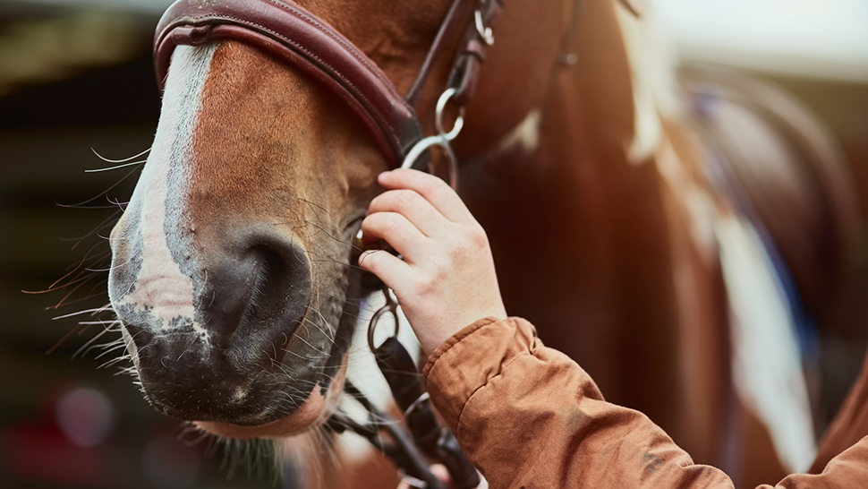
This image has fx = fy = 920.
measured depth of the jacket cuff:
0.72 m
